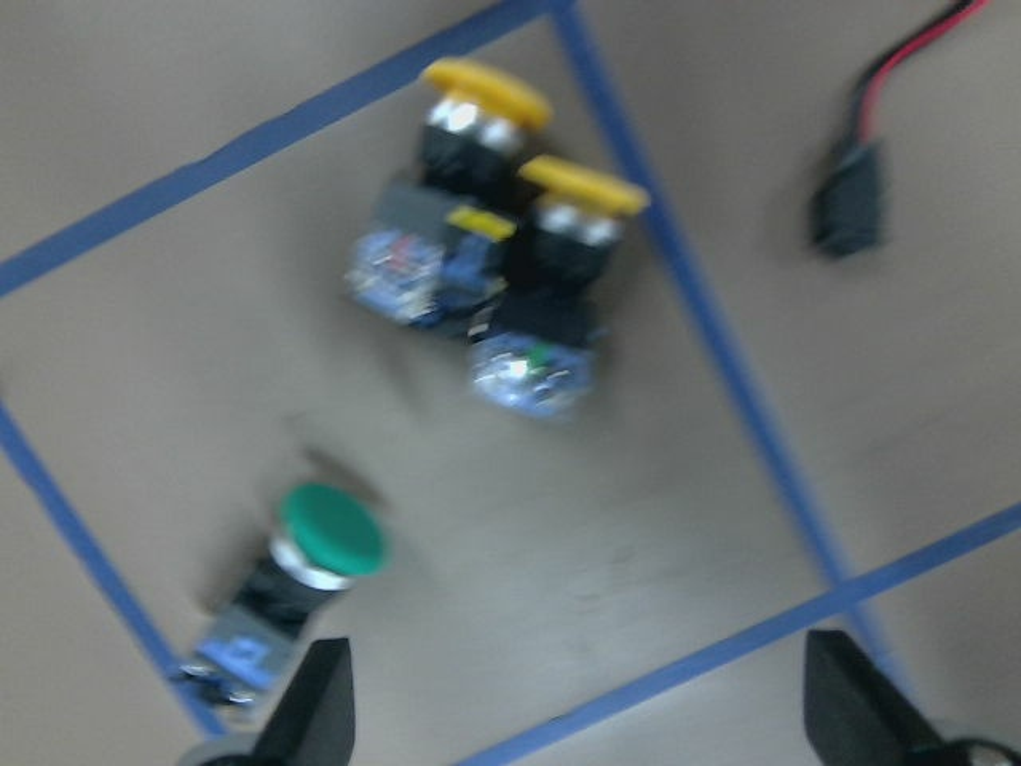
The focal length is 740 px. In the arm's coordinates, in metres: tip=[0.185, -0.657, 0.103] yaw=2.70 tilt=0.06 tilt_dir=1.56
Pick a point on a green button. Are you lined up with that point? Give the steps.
Green button: at (327, 522)
Where the gripper would land: (542, 489)
Offset right in the image ≈ -0.071 m
Offset up in the image ≈ 0.002 m
Image right, in the arm's axes = (cos(yaw), sin(yaw)) = (cos(2.70), sin(2.70)) = (-0.904, 0.427)
Image up, in the arm's axes = (-sin(yaw), cos(yaw)) = (-0.427, -0.904)
Move = offset right × image right + offset up × image up = -0.071 × (-0.904, 0.427) + 0.002 × (-0.427, -0.904) = (0.063, -0.032) m
Goal = tip + move = (0.185, -0.657) + (0.063, -0.032) = (0.248, -0.689) m
Length of the move = √(0.063² + (-0.032)²) = 0.071 m
Lined up (within 0.02 m)? 0.071 ≥ 0.02, so no
